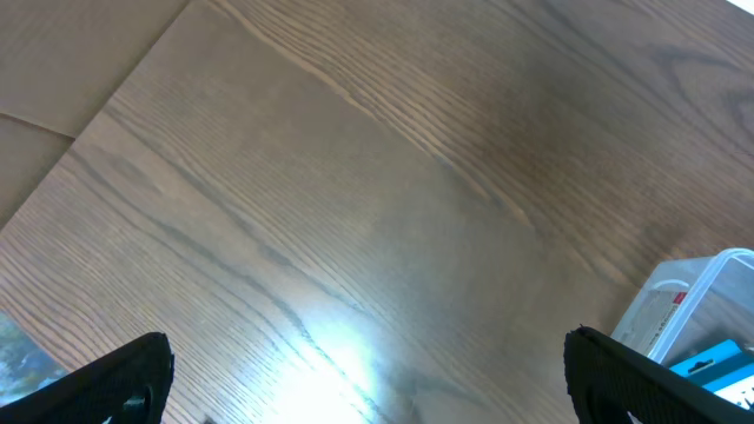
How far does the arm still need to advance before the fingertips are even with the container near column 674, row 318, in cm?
16.9 cm
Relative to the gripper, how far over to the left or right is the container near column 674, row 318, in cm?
24.1 cm right
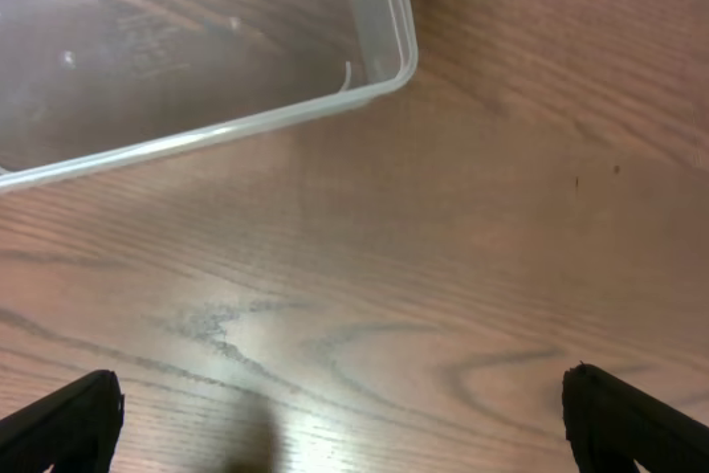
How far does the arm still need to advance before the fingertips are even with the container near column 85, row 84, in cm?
25.2 cm
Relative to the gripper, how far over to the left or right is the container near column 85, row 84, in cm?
19.5 cm left
